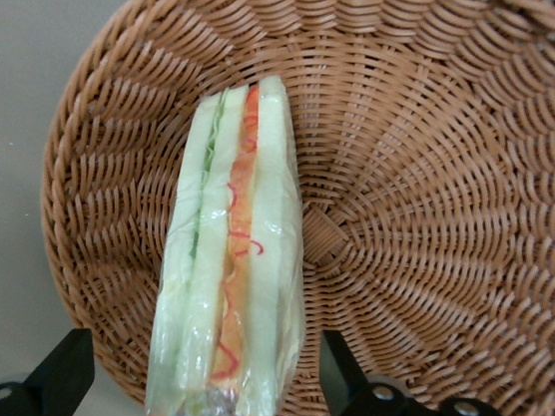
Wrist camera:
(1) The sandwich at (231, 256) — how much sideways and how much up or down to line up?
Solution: 0.9 centimetres right and 3.7 centimetres up should do it.
